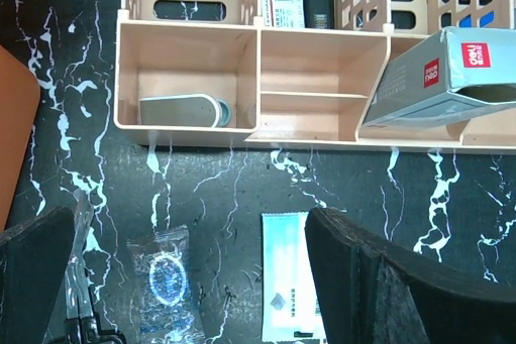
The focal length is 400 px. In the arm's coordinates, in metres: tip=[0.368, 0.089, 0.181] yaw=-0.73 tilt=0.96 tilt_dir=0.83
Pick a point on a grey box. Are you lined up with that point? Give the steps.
Grey box: at (467, 74)
Going straight down, the gripper lands at: (191, 207)
Offset right in the picture ≈ 0.130 m
Offset up in the picture ≈ 0.064 m
Picture right, in the arm's axes = (cos(yaw), sin(yaw)) = (cos(-0.73), sin(-0.73)) = (0.745, -0.667)
Picture up, in the arm's axes = (-sin(yaw), cos(yaw)) = (0.667, 0.745)
Move = offset right × picture right + offset up × picture up = 0.130 × (0.745, -0.667) + 0.064 × (0.667, 0.745) = (0.140, -0.039) m
New position = tip + move = (0.368, 0.089) + (0.140, -0.039) = (0.508, 0.050) m
Distance to move = √(0.140² + (-0.039)²) = 0.145 m
Lined up (within 0.02 m)? 0.145 ≥ 0.02, so no
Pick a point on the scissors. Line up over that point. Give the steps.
Scissors: at (83, 337)
Going straight down, the gripper lands at: (191, 207)
Offset right in the picture ≈ -0.083 m
Offset up in the picture ≈ -0.100 m
Picture right, in the arm's axes = (cos(yaw), sin(yaw)) = (cos(-0.73), sin(-0.73)) = (0.745, -0.667)
Picture up, in the arm's axes = (-sin(yaw), cos(yaw)) = (0.667, 0.745)
Move = offset right × picture right + offset up × picture up = -0.083 × (0.745, -0.667) + (-0.100) × (0.667, 0.745) = (-0.129, -0.019) m
New position = tip + move = (0.368, 0.089) + (-0.129, -0.019) = (0.239, 0.070) m
Distance to move = √((-0.129)² + (-0.019)²) = 0.130 m
Lined up before the move (within 0.02 m)? 0.130 ≥ 0.02, so no
